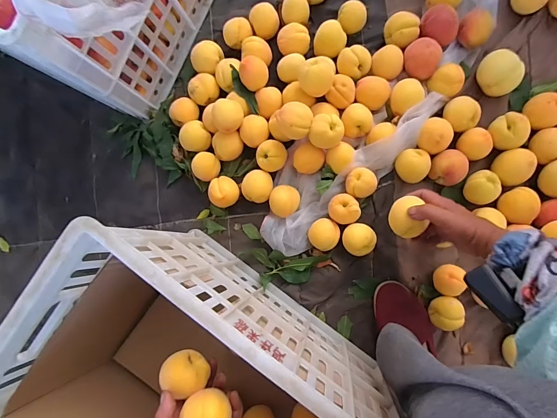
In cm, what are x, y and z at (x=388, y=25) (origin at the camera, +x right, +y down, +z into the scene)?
(20.2, -33.2, 58.9)

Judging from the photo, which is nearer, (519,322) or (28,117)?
(519,322)

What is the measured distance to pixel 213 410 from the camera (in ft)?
1.135

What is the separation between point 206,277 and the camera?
0.474 meters

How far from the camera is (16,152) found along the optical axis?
2.426 ft

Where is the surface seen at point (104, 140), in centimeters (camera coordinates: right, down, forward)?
(-36.8, -14.3, 69.5)

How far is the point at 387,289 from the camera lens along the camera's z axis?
56.1cm

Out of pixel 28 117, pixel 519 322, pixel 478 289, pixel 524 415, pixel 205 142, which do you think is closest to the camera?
pixel 524 415

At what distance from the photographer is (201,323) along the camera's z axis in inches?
12.75

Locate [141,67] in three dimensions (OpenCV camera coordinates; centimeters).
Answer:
(-25.3, -26.1, 61.8)

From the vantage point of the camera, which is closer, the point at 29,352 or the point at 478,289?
the point at 478,289

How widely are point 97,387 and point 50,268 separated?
332 mm

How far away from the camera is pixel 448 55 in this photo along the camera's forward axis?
1.916ft

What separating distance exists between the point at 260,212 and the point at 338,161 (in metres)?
0.186

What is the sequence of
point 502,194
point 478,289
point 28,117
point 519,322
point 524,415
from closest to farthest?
point 524,415, point 519,322, point 478,289, point 502,194, point 28,117

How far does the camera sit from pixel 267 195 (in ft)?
1.966

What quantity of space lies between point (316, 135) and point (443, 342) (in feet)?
1.456

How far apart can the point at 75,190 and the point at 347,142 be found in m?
0.588

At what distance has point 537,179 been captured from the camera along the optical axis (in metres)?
0.544

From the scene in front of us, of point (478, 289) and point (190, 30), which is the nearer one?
point (478, 289)

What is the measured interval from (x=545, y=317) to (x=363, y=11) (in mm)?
575

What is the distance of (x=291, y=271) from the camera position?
0.608m

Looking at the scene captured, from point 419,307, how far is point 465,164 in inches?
10.53
